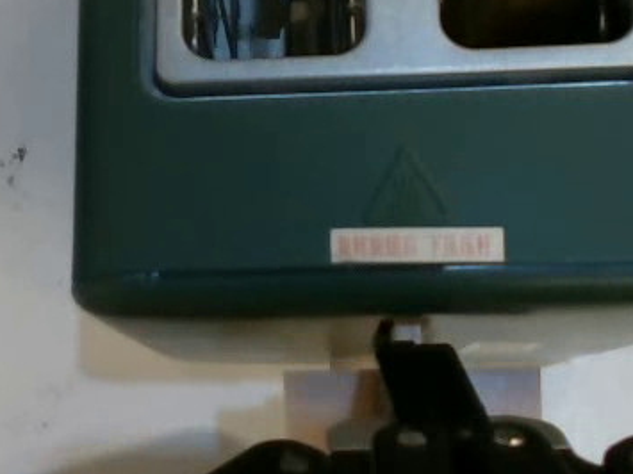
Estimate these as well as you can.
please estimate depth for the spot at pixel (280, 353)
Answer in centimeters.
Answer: I'd estimate 28.3 cm.
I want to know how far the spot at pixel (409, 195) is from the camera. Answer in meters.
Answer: Maybe 0.197 m.
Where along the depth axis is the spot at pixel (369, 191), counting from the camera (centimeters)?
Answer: The spot at pixel (369, 191) sits about 19.7 cm away.
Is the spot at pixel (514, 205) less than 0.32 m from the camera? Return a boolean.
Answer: true
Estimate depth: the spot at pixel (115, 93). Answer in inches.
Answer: The spot at pixel (115, 93) sits about 7.9 in away.
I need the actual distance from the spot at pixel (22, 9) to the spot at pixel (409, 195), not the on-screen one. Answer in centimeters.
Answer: Just about 22.7 cm.
